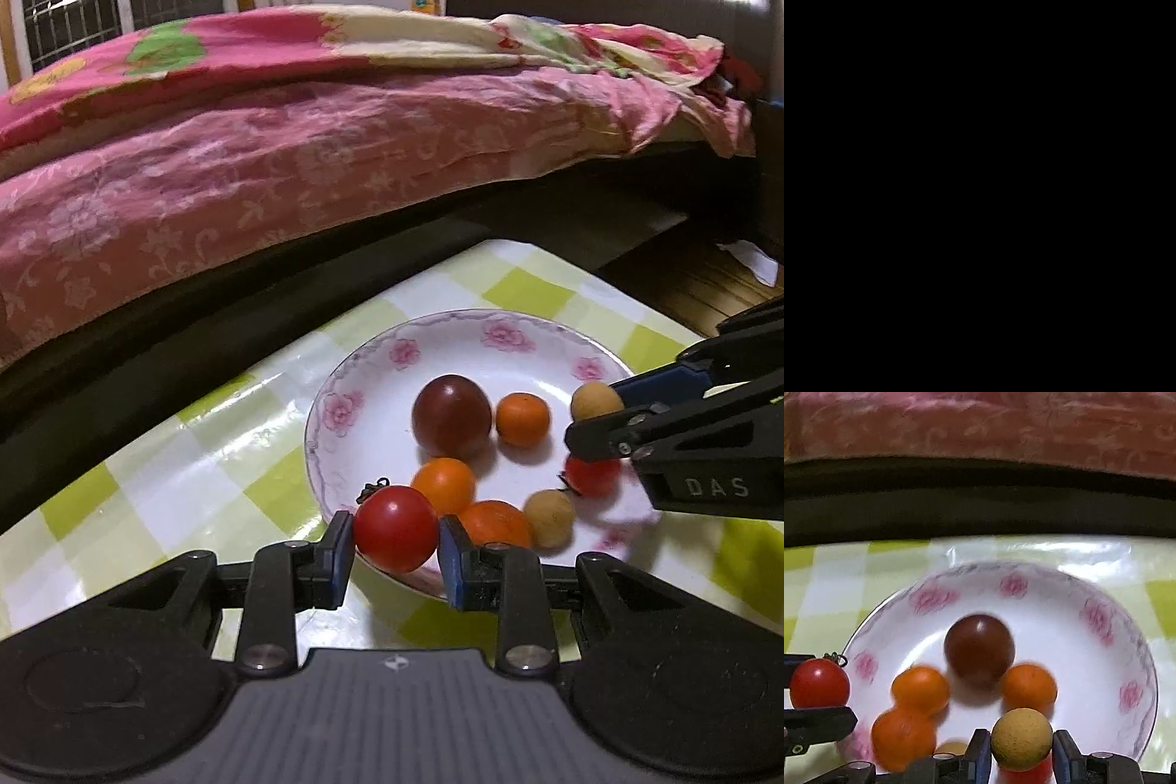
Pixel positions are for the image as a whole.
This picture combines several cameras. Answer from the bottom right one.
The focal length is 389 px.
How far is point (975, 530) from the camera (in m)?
0.329
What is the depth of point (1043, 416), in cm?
26.4
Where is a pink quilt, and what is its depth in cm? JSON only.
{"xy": [1049, 407], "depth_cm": 25.7}
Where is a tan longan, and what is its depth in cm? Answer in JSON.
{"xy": [1021, 738], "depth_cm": 14.0}
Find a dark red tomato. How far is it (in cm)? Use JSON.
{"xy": [979, 649], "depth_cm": 21.4}
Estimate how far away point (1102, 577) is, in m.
0.294
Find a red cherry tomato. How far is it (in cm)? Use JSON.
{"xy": [820, 683], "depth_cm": 16.5}
